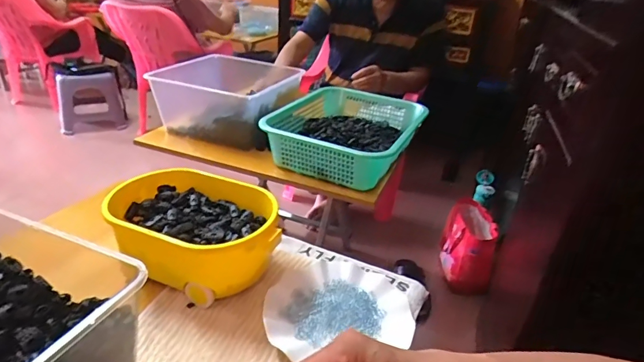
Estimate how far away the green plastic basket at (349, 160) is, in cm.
100.2
